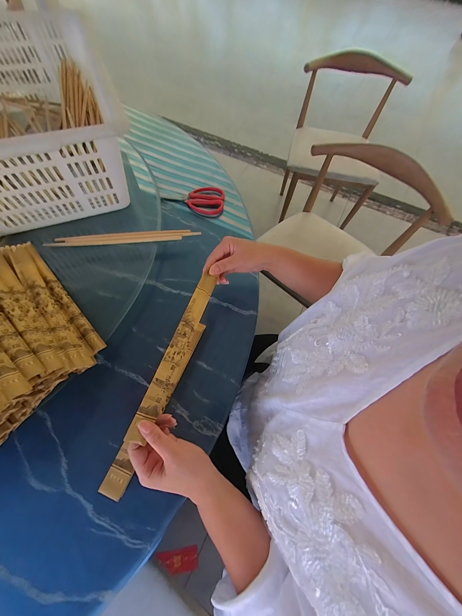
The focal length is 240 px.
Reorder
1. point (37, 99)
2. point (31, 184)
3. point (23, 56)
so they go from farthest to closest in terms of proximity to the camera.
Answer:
point (37, 99) → point (23, 56) → point (31, 184)

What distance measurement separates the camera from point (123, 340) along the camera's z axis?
1.349 ft

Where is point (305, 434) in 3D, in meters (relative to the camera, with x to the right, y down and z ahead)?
(0.081, 0.139, 0.257)

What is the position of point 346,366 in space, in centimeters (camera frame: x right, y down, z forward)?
(11.9, 6.1, 24.4)

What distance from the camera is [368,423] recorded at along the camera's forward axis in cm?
20.3

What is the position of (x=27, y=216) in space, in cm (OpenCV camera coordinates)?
(-38.3, -17.2, 44.0)

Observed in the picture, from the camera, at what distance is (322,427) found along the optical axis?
0.242 m

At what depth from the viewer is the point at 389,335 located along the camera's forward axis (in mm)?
221

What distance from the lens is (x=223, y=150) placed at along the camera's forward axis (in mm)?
2135

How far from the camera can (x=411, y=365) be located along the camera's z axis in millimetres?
189

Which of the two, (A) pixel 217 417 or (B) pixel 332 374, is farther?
(A) pixel 217 417

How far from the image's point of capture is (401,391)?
0.190 metres

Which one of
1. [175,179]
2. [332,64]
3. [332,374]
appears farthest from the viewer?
[332,64]

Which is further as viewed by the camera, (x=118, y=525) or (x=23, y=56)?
(x=23, y=56)

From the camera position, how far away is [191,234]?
48.1 centimetres

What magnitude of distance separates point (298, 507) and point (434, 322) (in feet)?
0.688

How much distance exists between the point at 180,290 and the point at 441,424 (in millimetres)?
423

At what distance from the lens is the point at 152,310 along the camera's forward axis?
443 millimetres

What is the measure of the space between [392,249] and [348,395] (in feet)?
3.015

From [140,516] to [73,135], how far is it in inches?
21.53

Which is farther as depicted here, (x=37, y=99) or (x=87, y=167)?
(x=37, y=99)

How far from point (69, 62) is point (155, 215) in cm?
49.6

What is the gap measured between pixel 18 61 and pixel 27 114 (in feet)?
0.390
